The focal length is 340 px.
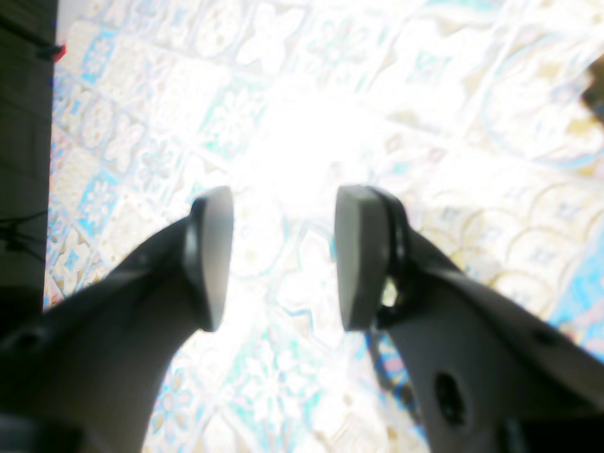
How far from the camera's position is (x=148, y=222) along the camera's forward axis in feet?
1.339

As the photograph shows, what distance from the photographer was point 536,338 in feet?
0.191

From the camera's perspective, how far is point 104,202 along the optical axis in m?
0.475

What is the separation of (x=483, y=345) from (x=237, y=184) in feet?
1.000

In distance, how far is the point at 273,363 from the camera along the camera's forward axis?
0.280 meters

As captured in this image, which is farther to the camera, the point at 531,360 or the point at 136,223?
the point at 136,223

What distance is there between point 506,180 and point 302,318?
17.5 centimetres

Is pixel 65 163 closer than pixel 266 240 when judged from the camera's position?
No

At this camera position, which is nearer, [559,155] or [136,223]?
[559,155]

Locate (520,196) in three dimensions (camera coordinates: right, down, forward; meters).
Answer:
(0.135, -0.018, 0.213)

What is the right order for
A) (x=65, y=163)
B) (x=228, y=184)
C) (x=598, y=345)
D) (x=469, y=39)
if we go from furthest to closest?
1. (x=65, y=163)
2. (x=228, y=184)
3. (x=469, y=39)
4. (x=598, y=345)

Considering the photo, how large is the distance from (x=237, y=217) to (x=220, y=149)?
85mm

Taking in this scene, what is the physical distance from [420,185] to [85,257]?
452 millimetres

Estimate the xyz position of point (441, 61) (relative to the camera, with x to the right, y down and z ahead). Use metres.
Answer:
(0.104, -0.123, 0.257)

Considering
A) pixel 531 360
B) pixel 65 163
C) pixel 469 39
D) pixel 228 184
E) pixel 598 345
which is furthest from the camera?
pixel 65 163

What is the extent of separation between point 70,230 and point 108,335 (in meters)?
0.550

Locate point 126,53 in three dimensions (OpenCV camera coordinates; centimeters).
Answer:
(-27.8, -27.4, 53.7)

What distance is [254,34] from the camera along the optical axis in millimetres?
376

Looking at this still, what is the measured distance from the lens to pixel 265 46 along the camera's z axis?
0.363 meters

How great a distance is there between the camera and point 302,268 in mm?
284

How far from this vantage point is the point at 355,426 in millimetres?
236

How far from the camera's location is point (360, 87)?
0.291 m

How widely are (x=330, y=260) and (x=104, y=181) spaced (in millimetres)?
388
